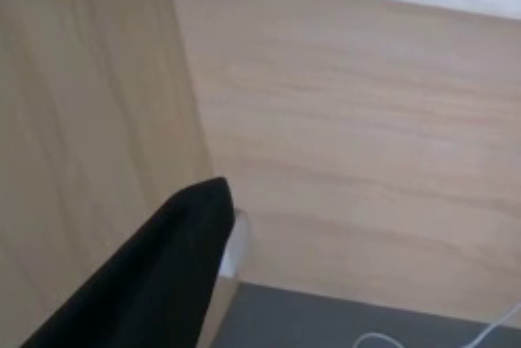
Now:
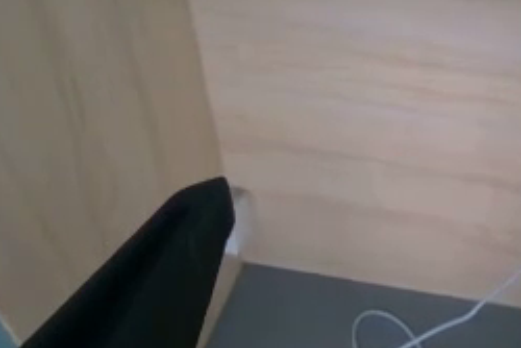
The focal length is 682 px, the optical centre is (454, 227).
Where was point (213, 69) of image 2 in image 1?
[205, 90]
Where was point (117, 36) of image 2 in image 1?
[99, 65]
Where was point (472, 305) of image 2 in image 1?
[476, 329]
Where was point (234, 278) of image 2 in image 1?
[229, 298]
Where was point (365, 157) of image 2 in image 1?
[364, 179]
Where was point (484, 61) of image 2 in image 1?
[489, 83]
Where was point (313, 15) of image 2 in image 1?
[309, 35]
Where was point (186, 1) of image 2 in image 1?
[175, 20]
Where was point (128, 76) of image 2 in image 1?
[111, 105]
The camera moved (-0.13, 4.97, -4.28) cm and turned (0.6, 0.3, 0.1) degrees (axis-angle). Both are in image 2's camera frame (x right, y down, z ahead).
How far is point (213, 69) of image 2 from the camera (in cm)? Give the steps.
Match in image 1: (205, 90)
Lens distortion: small
Corrected for the turn = (205, 90) rotated by (-0.6, -0.3, -0.1) degrees = (201, 98)
Parallax in y = 98 - 69 = 29 px
Pixels from centre = 98 - 227 = -129 px
Depth = (focal length · move down - pixels from centre · move ahead) / parallax = (682 · 4.97 - (-129) · (-4.28)) / 29 = (3389.54 - 552.12) / 29 = 2837.42 / 29 = 97.8 cm
